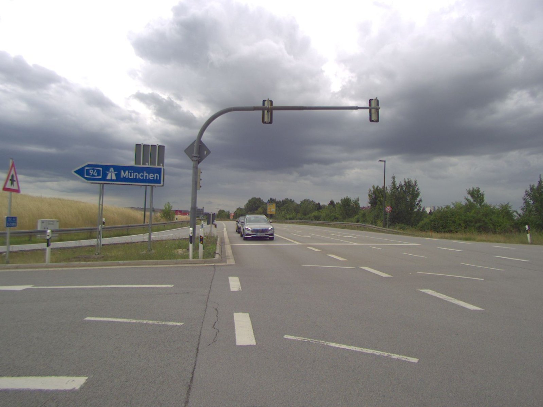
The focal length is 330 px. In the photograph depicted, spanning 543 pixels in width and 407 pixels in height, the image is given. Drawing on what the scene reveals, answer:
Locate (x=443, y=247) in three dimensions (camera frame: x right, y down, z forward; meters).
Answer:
(7.53, 1.88, 15.00)

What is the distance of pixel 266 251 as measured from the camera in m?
12.6

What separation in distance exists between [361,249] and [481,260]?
166 inches

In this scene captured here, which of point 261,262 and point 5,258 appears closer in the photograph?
point 261,262

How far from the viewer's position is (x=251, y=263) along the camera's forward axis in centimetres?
972

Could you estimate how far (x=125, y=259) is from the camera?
9860 mm

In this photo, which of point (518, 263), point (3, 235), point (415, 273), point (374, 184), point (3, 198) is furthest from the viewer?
point (374, 184)

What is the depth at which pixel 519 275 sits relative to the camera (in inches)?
338

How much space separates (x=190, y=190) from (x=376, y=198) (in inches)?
1447

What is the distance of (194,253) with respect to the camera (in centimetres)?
1151

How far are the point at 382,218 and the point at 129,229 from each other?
29609mm

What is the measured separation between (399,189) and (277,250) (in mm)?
30083

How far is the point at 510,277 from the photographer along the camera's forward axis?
8074 millimetres

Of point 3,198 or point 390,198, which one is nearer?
point 3,198

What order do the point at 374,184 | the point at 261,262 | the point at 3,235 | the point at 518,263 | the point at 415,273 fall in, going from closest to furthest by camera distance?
the point at 415,273, the point at 261,262, the point at 518,263, the point at 3,235, the point at 374,184

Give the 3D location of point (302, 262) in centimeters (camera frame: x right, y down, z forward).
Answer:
(90, 169, 996)

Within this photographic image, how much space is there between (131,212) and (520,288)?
38769 millimetres

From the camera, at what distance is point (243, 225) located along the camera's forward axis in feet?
64.4

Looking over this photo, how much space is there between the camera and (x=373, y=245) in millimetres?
15377

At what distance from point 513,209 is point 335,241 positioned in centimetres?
2179

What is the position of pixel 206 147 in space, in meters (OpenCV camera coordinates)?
(-2.74, -2.27, 13.99)

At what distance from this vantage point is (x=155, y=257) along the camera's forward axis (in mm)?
10107
